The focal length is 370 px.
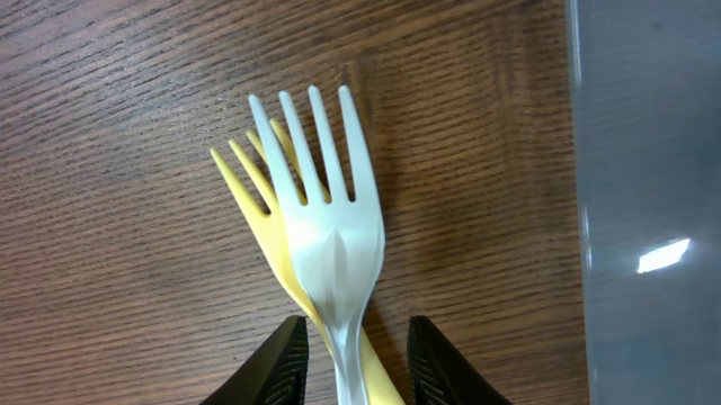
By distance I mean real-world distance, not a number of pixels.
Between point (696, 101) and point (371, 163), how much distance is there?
8.3 centimetres

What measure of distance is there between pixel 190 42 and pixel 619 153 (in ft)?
0.376

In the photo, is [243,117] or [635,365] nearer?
[243,117]

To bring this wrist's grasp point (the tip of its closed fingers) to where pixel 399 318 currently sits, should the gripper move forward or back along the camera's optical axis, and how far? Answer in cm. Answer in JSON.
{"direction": "forward", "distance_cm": 2.2}

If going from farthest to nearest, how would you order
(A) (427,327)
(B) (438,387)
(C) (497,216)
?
1. (C) (497,216)
2. (A) (427,327)
3. (B) (438,387)

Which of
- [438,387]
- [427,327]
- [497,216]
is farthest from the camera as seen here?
[497,216]

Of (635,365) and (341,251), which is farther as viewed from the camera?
(635,365)

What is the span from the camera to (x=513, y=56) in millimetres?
89

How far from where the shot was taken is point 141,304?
11.9 cm

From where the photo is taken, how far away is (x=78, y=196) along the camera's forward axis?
0.106 meters

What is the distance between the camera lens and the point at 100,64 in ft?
0.307

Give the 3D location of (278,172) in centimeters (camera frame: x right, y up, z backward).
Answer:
(-2.1, 0.8, -9.5)

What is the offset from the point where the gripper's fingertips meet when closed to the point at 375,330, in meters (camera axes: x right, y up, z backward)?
(0.006, -0.008, -0.024)

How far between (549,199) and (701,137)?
40mm

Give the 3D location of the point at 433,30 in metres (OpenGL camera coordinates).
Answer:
(0.018, 0.042, -0.088)

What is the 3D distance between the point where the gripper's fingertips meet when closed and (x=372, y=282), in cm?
1.4

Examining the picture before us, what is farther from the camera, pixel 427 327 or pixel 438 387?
pixel 427 327

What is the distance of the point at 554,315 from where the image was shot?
0.114 meters

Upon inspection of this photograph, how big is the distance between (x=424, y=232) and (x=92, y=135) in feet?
0.316

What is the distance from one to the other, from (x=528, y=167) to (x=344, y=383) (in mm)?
82

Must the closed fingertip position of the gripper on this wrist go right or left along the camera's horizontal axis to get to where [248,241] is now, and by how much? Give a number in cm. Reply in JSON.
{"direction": "left", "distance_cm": 3.3}

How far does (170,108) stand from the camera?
9.7 cm

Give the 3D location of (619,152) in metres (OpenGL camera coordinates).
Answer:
(0.069, 0.014, -0.096)

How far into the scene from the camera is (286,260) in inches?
4.03

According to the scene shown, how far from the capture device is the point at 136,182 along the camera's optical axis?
10.4 cm

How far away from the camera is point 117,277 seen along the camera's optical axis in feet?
0.379

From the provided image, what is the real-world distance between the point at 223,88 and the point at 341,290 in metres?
0.062
